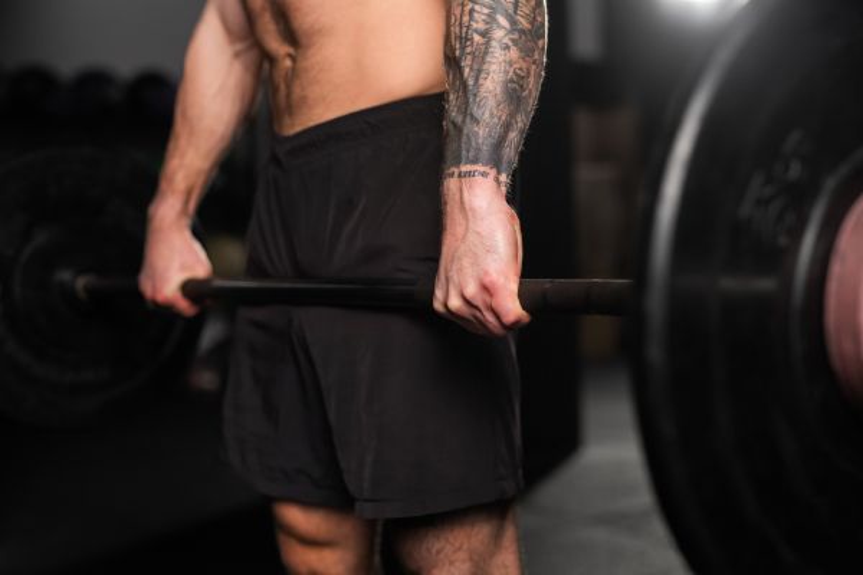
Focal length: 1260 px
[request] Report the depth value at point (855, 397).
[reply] 1131 mm
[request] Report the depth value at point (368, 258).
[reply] 1415 mm
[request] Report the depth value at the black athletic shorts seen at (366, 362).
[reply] 1402 mm
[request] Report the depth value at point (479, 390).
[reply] 1404 mm
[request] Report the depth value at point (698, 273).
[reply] 1013 mm
